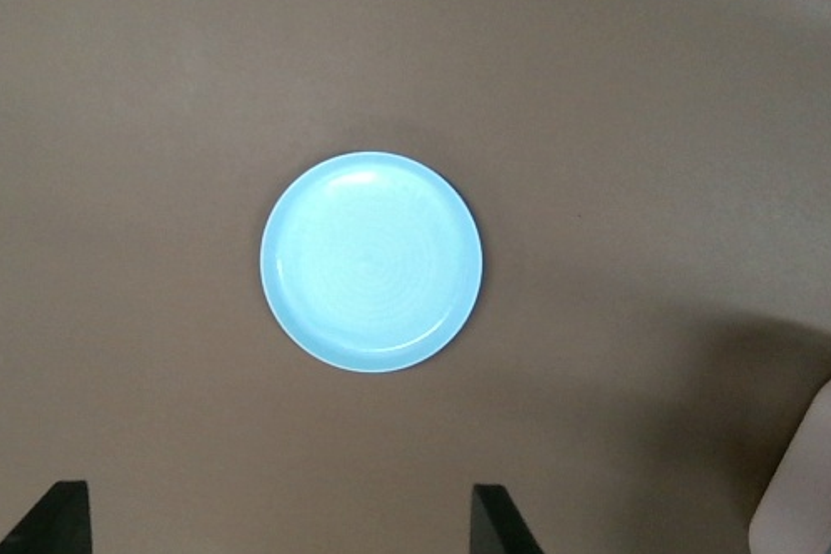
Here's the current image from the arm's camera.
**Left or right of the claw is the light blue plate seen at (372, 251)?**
I'd say right.

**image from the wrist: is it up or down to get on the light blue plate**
Up, in the camera frame.

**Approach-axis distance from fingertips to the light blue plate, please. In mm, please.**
391 millimetres forward.

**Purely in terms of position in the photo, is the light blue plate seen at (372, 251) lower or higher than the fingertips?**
The light blue plate seen at (372, 251) is higher in the photo.

